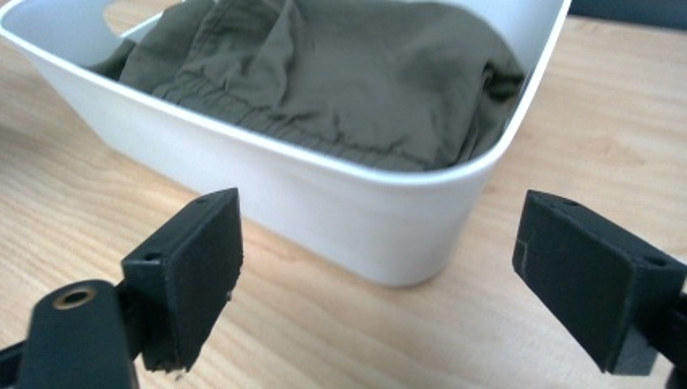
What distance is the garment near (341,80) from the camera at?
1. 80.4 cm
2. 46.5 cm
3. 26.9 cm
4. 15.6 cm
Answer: 3
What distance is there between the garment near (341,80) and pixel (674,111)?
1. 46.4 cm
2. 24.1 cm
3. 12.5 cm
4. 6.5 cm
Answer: 2
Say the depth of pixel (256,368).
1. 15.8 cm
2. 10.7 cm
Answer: 1
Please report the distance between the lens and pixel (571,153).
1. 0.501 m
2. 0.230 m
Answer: 2
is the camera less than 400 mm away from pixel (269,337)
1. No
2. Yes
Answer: 2
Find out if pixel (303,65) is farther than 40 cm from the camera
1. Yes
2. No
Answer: 2
